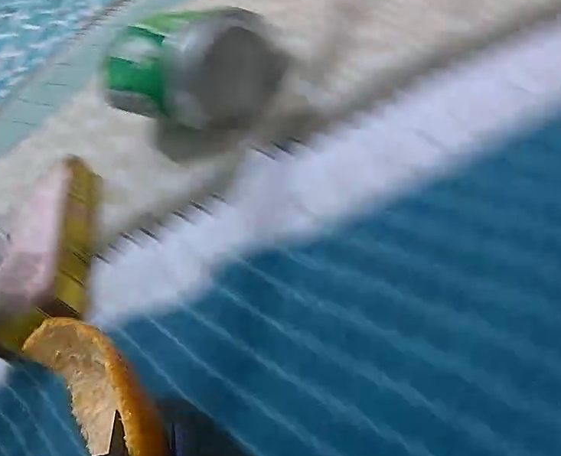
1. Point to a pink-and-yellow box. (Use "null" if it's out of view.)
x=53, y=252
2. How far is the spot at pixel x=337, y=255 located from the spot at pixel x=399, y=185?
About 3.6 cm.
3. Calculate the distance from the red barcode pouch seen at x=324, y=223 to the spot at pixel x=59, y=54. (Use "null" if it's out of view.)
null
